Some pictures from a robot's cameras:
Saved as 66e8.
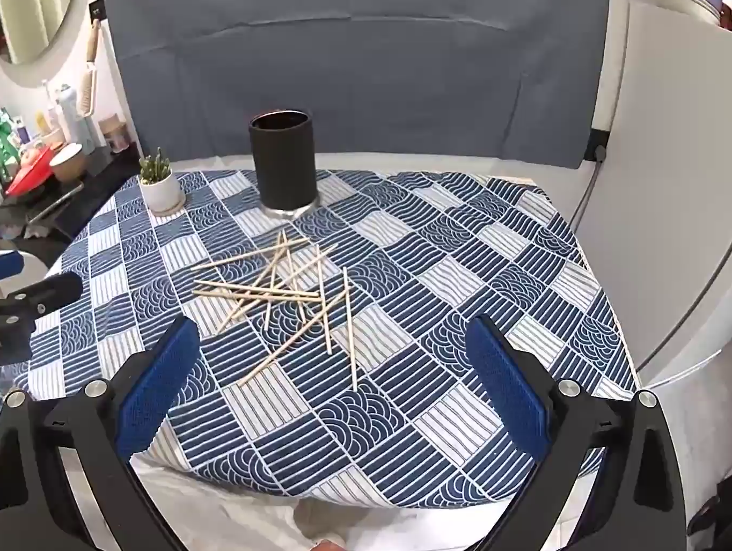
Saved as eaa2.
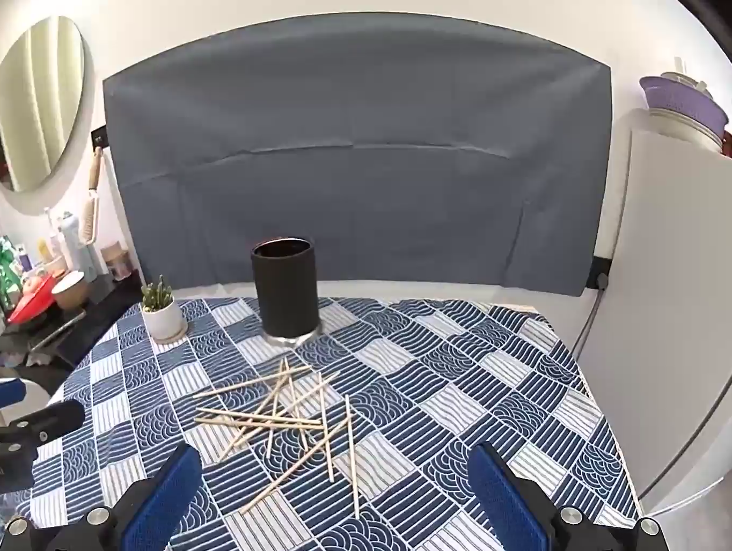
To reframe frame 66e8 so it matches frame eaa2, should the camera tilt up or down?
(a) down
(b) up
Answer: (b)
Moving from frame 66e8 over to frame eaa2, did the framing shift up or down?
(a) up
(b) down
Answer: (a)
